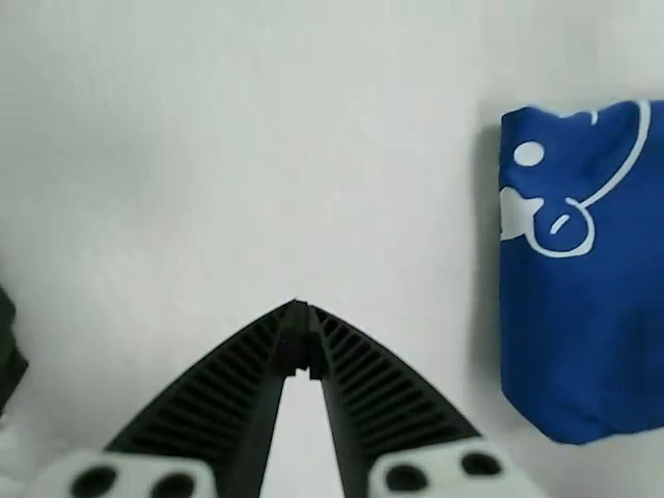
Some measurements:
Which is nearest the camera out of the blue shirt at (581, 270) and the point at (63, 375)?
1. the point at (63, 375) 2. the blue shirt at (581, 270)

2

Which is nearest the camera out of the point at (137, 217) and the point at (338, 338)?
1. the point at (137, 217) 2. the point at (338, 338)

2

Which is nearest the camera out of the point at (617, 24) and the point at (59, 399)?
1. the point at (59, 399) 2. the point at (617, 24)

2

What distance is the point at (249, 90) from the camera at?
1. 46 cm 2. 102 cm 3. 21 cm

3

